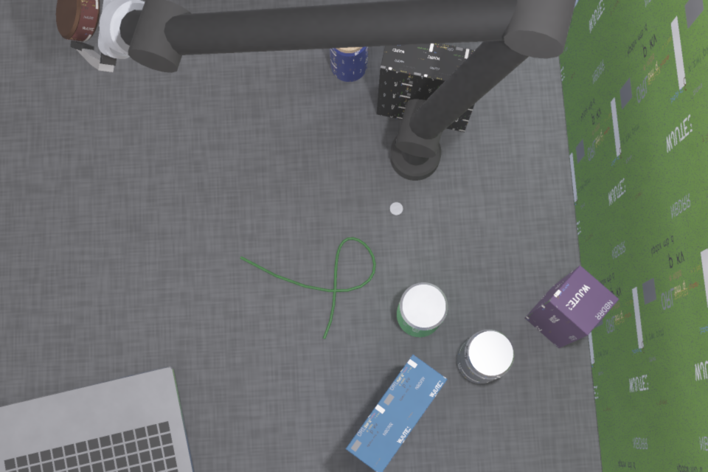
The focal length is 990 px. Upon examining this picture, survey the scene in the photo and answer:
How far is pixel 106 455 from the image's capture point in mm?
1555

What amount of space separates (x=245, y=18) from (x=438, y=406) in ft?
2.387

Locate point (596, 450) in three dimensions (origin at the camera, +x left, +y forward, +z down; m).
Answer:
(-0.386, 1.572, 0.341)

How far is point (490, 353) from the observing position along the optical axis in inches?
57.77

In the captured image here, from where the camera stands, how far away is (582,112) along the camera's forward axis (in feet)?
7.423

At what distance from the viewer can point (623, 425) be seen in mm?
2061

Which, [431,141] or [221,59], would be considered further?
[221,59]

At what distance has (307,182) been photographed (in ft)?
5.447

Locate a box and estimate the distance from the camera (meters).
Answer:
(396, 414), 1.377 meters

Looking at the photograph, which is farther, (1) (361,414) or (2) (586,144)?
(2) (586,144)

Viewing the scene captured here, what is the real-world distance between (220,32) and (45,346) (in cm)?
69.2

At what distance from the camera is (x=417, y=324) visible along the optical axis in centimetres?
150.2

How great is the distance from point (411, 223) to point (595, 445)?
18.28 inches

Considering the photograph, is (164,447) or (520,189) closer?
(164,447)

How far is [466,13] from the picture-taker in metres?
1.059

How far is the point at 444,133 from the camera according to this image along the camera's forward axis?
5.508ft

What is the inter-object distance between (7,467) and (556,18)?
109.5cm

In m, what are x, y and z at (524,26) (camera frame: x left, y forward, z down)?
(-0.177, 1.020, -0.216)
